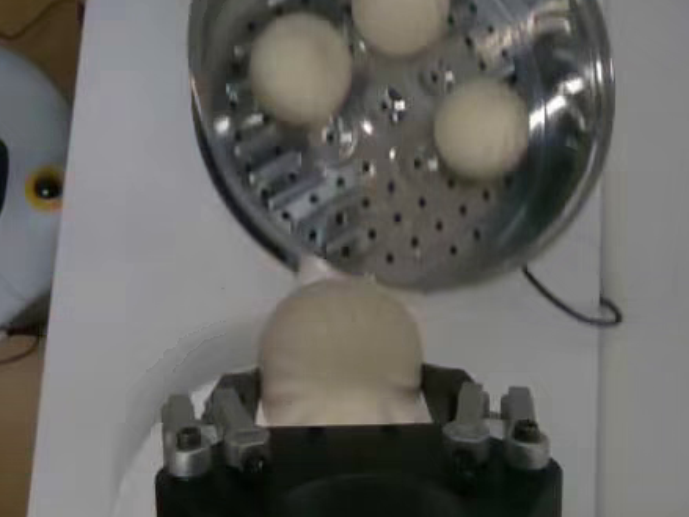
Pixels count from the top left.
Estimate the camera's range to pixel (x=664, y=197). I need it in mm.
Maybe 562 mm.
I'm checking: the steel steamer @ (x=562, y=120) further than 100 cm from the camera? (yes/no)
no
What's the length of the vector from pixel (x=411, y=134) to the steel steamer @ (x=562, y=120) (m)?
Roughly 0.113 m in a straight line.
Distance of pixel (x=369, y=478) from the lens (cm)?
13.5 cm, roughly.
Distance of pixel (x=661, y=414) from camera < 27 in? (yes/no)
yes
